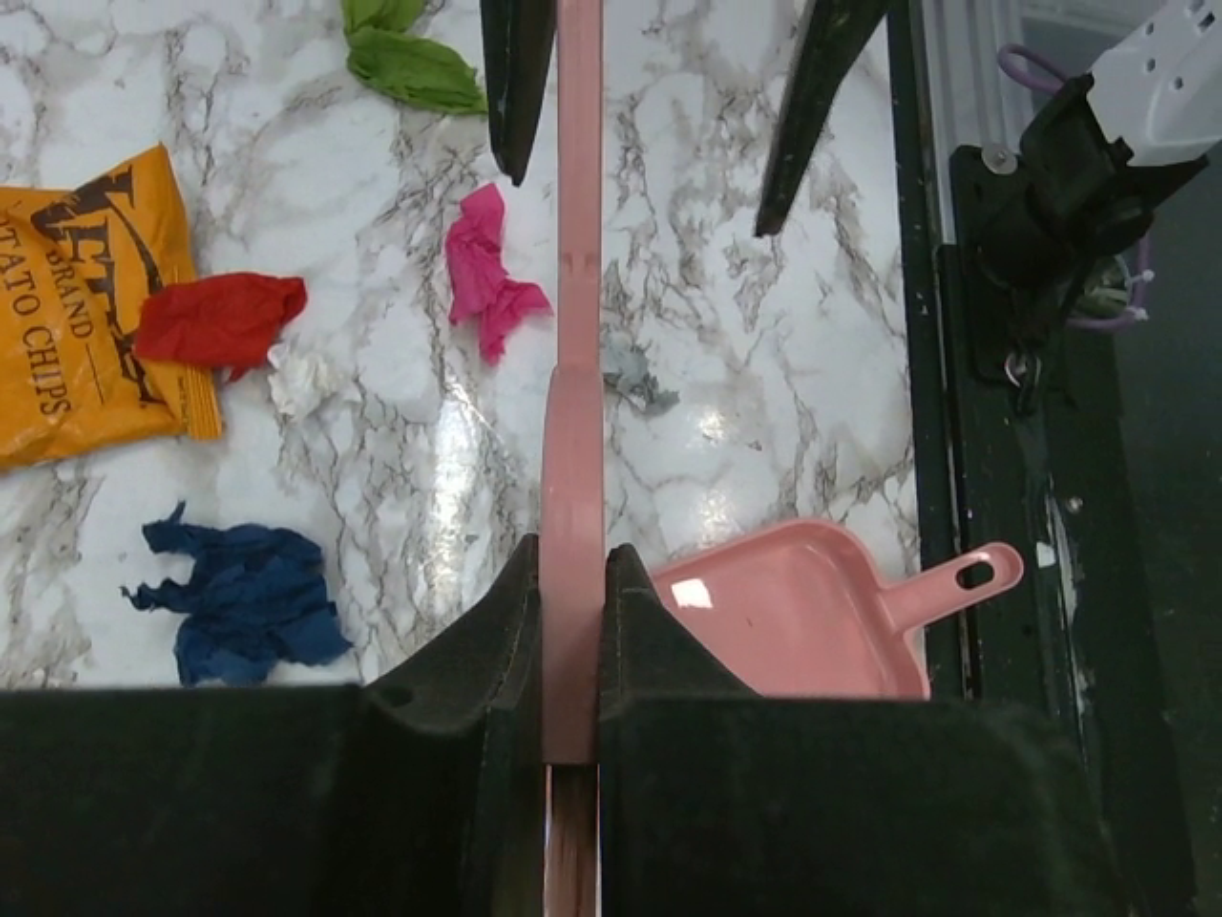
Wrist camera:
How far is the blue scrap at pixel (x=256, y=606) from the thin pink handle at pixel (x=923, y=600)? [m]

0.356

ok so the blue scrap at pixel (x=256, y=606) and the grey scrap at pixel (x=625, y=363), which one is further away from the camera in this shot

grey scrap

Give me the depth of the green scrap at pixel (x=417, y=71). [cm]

49.4

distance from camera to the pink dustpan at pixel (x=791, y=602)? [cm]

43.8

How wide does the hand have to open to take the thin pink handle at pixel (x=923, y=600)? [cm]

2.6

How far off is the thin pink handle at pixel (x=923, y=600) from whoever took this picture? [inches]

16.5

